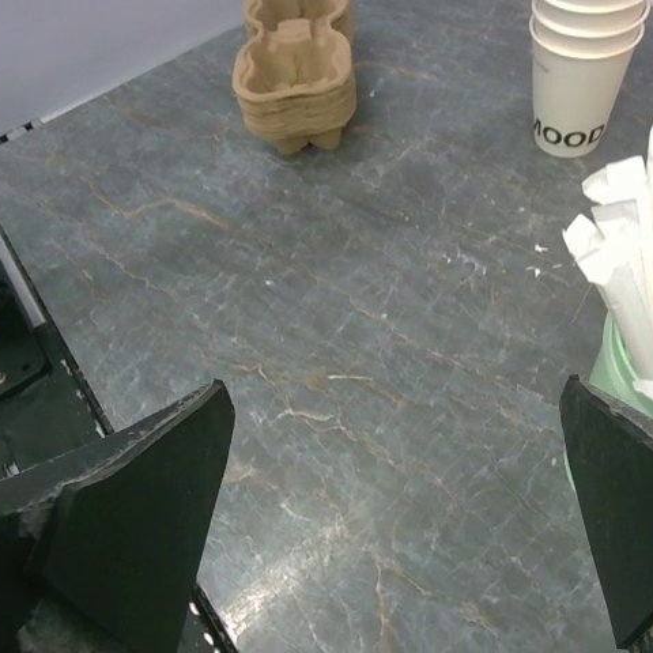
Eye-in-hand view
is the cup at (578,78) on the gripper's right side Yep.
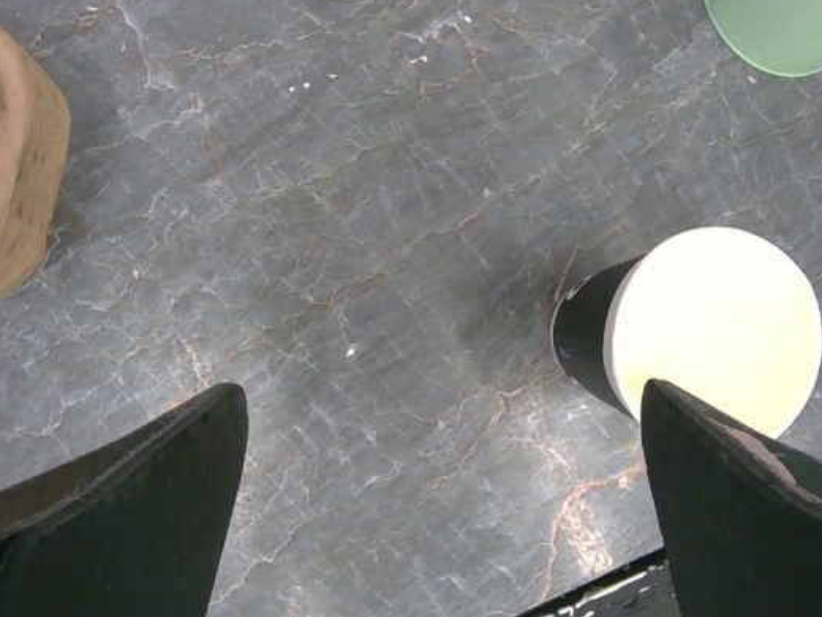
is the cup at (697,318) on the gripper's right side Yep.
